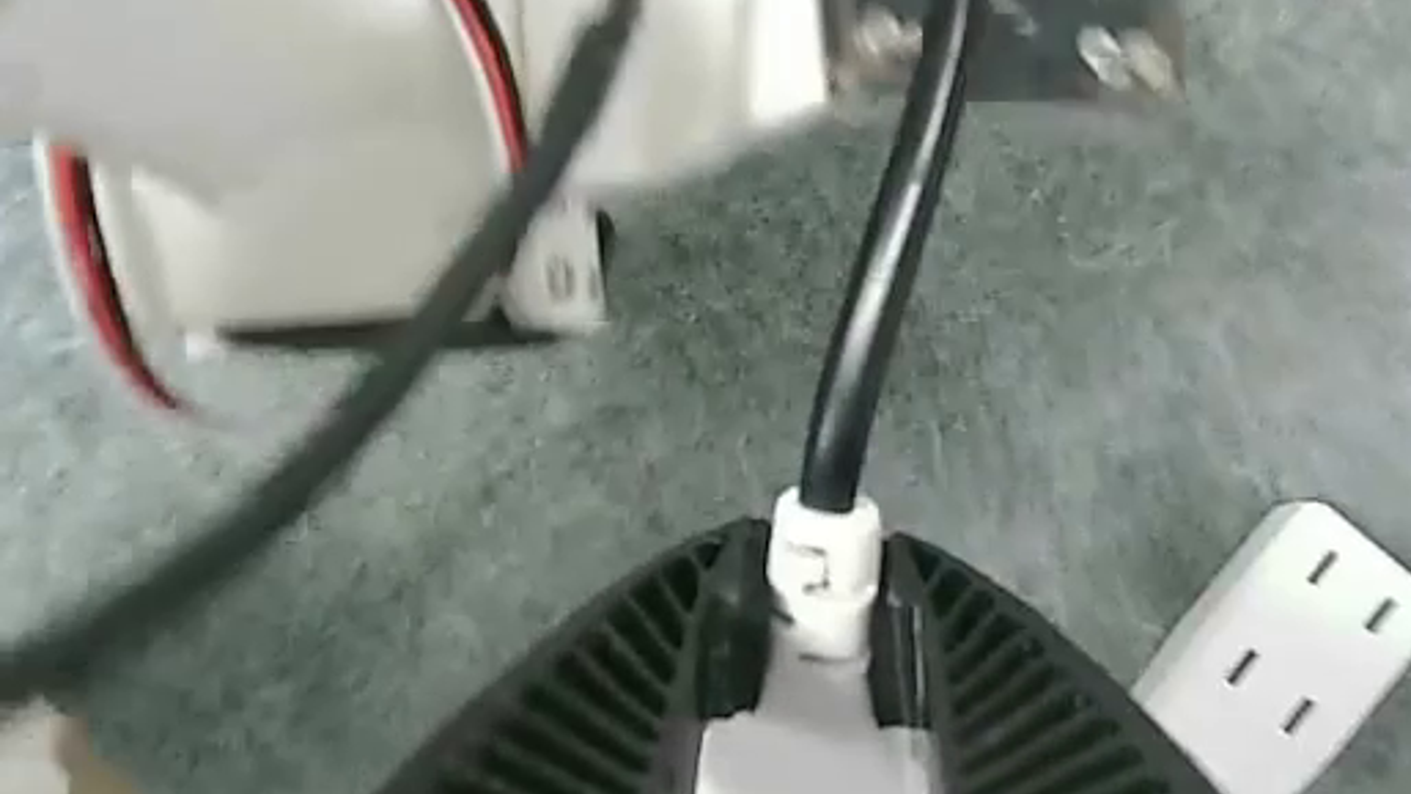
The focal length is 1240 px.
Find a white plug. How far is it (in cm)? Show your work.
Pixel: (1313, 619)
Endpoints: (1205, 594), (1363, 722)
Size in the image = sqrt((1363 - 1205)**2 + (722 - 594)**2) = 203 px
Actual size ~ 3.5 cm
Depth = focal length * actual size / size in the image = 1240 * 3.5 / 203 = 21.4 cm
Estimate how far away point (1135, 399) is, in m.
0.242
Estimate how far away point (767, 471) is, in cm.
23.8
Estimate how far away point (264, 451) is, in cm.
23.5
